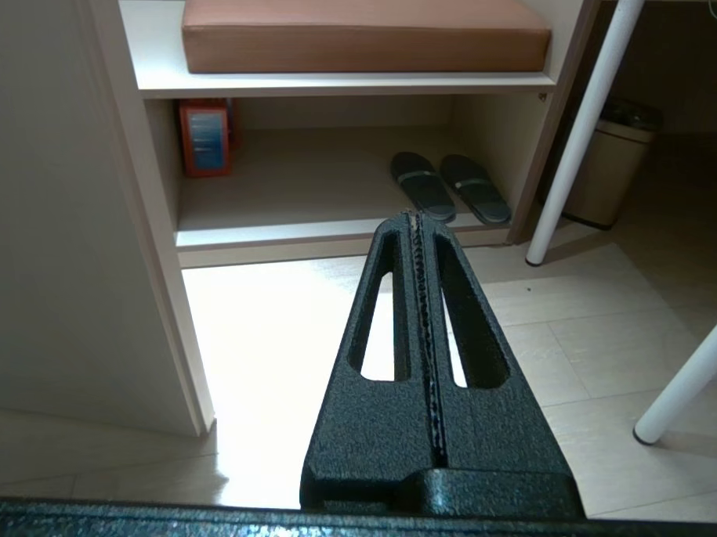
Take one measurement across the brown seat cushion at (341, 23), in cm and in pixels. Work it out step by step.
Physical size ≈ 68.1 cm
Edge pixels: (182, 23), (544, 23)
Size in the image = 544 - 182 = 362 px
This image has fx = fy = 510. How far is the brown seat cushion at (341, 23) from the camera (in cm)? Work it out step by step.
Depth = focal length * physical size / size in the image = 510 * 68.1 / 362 = 95.9 cm
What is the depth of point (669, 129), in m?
1.842
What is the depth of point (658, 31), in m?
1.568
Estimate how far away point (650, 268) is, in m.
1.252
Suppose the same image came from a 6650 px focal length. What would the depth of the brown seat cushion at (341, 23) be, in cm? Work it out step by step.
Depth = focal length * physical size / size in the image = 6650 * 68.1 / 362 = 1251.0 cm
